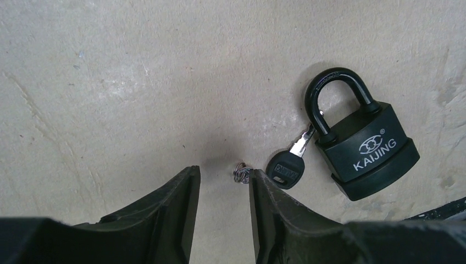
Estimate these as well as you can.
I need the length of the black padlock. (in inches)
approx. 3.5 in
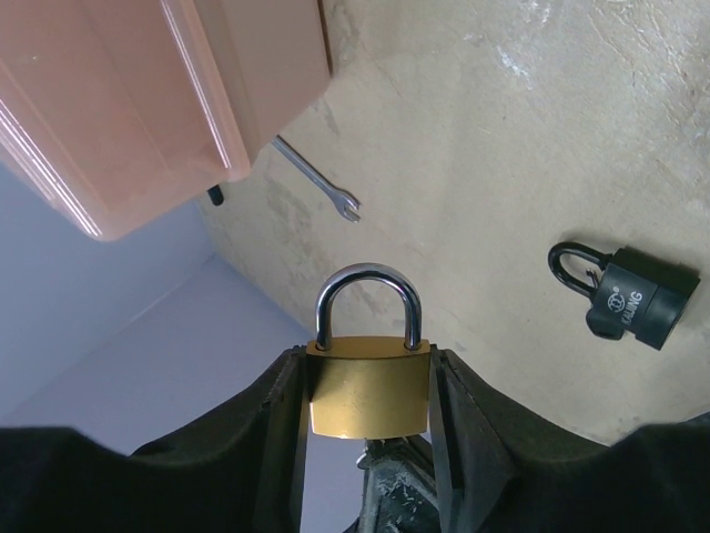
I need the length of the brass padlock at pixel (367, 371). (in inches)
approx. 2.1 in
